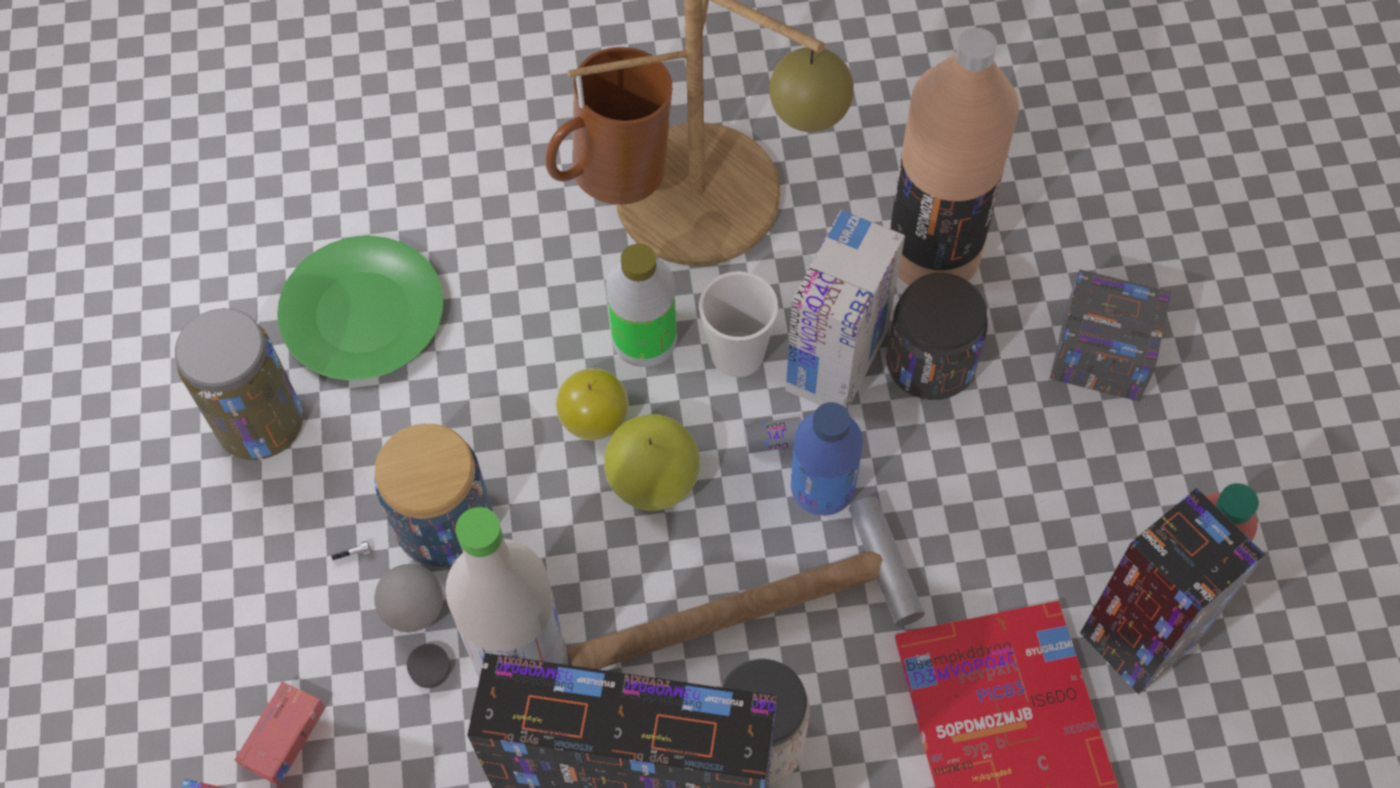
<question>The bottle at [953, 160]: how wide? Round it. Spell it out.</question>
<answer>Nine centimetres.</answer>
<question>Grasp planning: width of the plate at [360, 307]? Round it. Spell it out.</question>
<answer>Fifteen centimetres.</answer>
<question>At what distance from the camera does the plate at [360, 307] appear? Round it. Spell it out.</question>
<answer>One hundred sixty-one centimetres.</answer>
